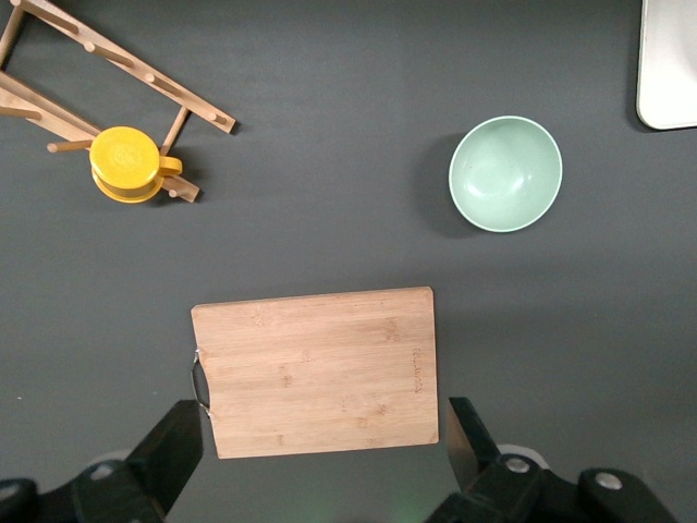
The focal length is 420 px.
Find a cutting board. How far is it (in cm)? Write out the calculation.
Location: (328, 373)
Edge pixels: (207, 382), (435, 364)
Size in pixels = √((435 − 207)² + (382 − 364)²) = 229 px
Real size ≈ 32.5 cm
Distance = focal length × real size ÷ size in pixels = 420 × 32.5 ÷ 229 = 59.6 cm
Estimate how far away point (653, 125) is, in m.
0.530
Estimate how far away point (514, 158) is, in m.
0.528
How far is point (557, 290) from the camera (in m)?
0.584
